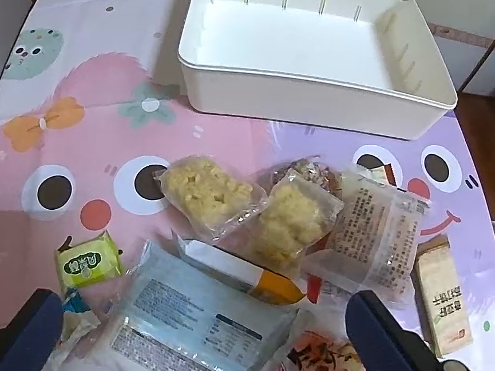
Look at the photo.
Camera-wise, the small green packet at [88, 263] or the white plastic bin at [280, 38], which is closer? It's the small green packet.
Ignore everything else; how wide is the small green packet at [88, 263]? Approximately 1.5 inches.
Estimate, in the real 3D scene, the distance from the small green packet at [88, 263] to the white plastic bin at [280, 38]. Close to 15.2 inches.
